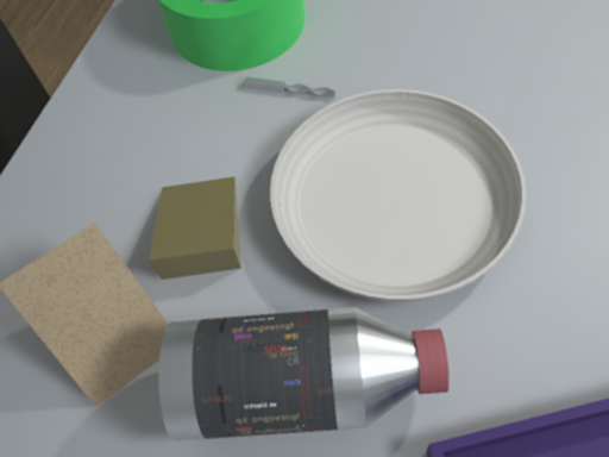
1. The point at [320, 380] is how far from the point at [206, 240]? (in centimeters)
~11.8 cm.
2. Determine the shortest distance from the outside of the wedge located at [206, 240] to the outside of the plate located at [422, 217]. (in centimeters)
~2.3 cm.
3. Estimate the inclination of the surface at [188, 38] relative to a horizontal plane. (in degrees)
~90°.
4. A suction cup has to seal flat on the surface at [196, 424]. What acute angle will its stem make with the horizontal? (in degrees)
~26°.
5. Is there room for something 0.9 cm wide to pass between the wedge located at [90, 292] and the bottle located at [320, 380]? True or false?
True.
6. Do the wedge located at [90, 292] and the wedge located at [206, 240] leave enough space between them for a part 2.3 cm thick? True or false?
False.
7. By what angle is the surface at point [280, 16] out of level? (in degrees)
~90°.
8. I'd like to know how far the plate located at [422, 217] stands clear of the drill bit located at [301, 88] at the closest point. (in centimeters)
~2.2 cm.
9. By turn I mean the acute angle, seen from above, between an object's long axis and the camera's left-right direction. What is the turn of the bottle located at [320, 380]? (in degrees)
~3°.
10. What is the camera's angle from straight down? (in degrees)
~31°.
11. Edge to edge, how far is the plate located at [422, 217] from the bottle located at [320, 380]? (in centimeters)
~1.5 cm.
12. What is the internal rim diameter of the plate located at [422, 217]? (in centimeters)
~14.2 cm.
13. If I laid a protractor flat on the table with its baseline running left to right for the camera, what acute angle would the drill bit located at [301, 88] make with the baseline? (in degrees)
~15°.
